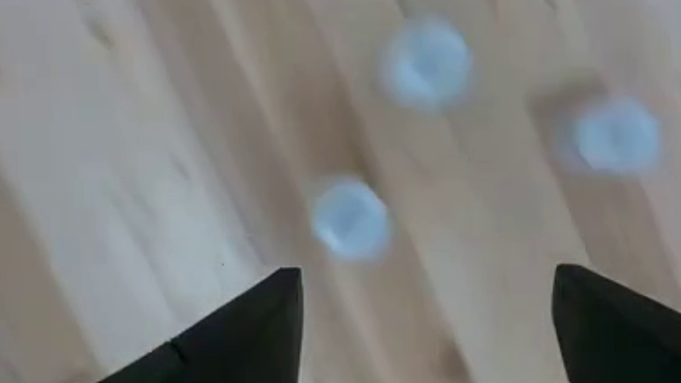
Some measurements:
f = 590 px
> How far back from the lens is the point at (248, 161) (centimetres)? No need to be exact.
approx. 31 centimeters
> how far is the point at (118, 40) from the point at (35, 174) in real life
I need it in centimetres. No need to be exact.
approx. 8 centimeters
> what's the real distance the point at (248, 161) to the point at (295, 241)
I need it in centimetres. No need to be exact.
approx. 5 centimeters
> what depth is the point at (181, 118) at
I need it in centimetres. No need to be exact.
approx. 30 centimeters
